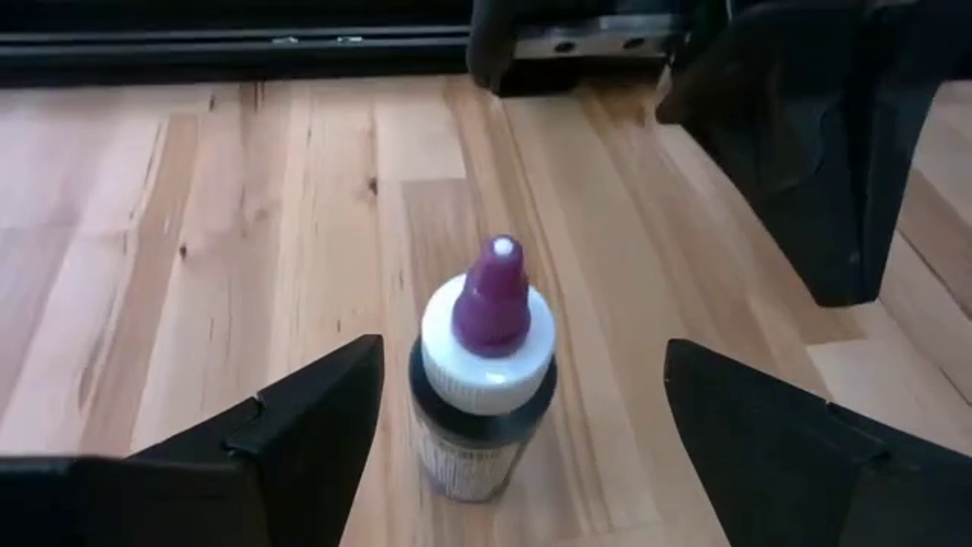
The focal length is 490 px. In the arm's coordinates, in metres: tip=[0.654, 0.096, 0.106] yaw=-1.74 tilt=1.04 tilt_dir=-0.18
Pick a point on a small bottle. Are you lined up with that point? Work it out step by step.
Small bottle: at (485, 386)
Where the gripper would land if it went straight down: (535, 363)
Error right in the image: about -0.011 m
Error up in the image: about -0.012 m
Image right, in the arm's axes = (cos(yaw), sin(yaw)) = (cos(-1.74), sin(-1.74)) = (-0.168, -0.986)
Image up, in the arm's axes = (-sin(yaw), cos(yaw)) = (0.986, -0.168)
Move = error right * image right + error up * image up = -0.011 * (-0.168, -0.986) + (-0.012) * (0.986, -0.168) = (-0.010, 0.013) m
New position = tip + move = (0.654, 0.096) + (-0.010, 0.013) = (0.644, 0.109) m
Length of the move = sqrt((-0.010)^2 + 0.013^2) = 0.016 m
Lined up (within 0.02 m)? 0.016 < 0.02, so yes
